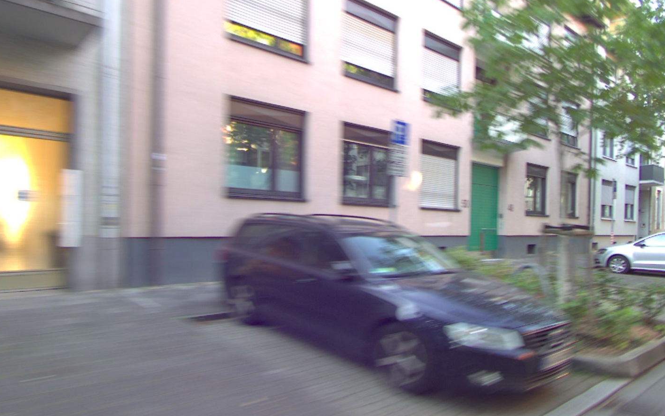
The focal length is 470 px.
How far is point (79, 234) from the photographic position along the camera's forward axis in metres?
7.29

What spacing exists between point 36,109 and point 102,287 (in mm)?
5084

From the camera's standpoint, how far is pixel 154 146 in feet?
26.5

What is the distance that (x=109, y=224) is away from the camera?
7.55 m

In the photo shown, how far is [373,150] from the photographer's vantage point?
1429 centimetres

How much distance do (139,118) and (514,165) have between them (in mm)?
13622

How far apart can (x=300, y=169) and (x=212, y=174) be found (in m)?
2.36

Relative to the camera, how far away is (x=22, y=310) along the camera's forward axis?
18.9 ft

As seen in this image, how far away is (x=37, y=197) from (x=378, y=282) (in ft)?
19.2

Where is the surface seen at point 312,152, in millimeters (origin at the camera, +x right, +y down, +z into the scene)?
(-476, -1196, 10640)

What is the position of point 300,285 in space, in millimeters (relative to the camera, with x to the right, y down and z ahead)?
(-369, 846, 5272)

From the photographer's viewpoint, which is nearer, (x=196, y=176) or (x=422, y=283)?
(x=422, y=283)

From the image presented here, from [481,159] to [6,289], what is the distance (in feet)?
45.8

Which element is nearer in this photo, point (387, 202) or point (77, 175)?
point (77, 175)

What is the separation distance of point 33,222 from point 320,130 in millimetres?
6052

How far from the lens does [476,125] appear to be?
8.30 metres

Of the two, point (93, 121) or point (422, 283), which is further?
point (93, 121)

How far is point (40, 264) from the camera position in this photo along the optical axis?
723 cm

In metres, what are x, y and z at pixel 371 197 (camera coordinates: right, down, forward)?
(1.01, -0.25, 12.28)

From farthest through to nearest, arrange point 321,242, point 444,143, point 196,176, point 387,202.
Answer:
point 444,143, point 387,202, point 196,176, point 321,242

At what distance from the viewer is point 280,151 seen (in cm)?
1028

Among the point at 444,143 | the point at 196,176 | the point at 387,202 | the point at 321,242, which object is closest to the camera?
the point at 321,242

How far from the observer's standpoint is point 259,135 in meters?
13.3
